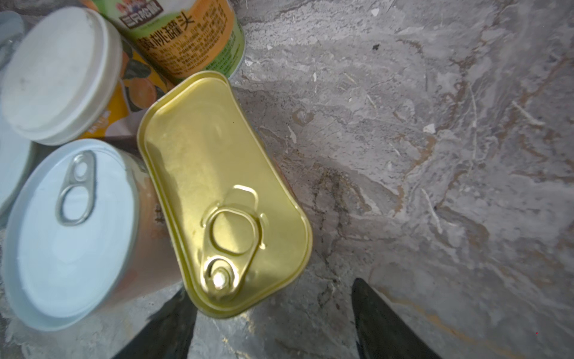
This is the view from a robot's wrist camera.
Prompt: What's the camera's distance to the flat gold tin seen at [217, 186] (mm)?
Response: ~89 millimetres

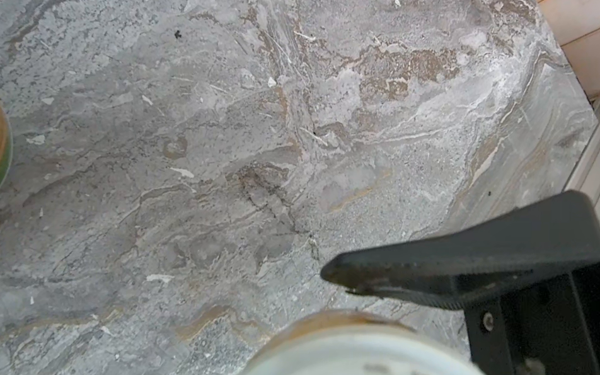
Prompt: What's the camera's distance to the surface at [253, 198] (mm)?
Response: ~269 millimetres

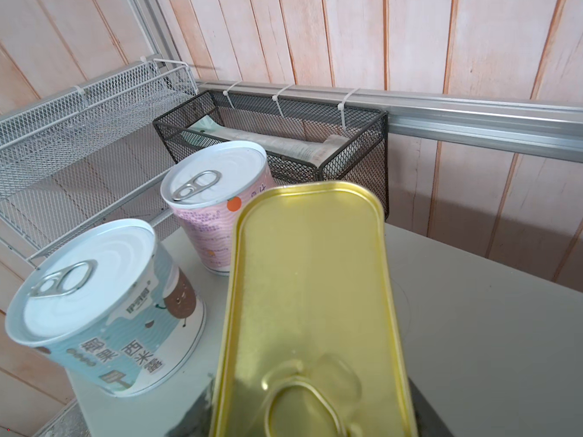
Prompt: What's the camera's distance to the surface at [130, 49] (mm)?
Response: ~516 millimetres

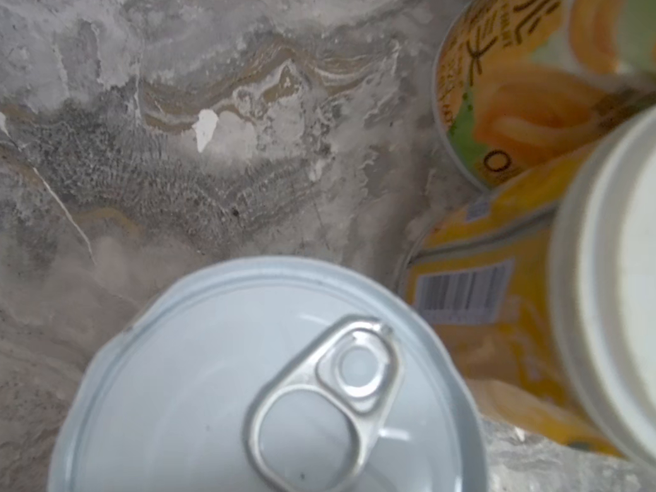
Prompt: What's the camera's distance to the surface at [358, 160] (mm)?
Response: ~149 millimetres

